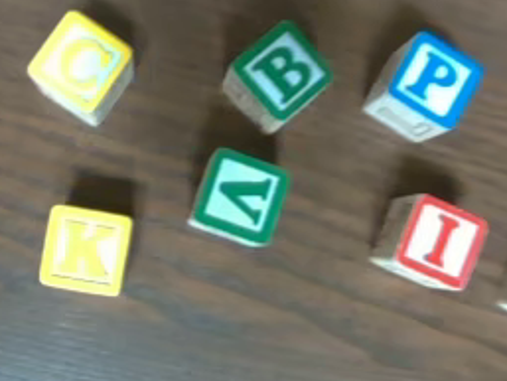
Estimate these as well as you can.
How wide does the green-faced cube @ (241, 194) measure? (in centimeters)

3.1

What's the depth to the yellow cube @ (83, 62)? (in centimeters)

24.1

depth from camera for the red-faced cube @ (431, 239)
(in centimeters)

24.7

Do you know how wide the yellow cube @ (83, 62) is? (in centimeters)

3.4

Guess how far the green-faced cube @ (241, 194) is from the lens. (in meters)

0.243

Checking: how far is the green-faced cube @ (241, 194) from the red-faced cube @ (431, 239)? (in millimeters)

76

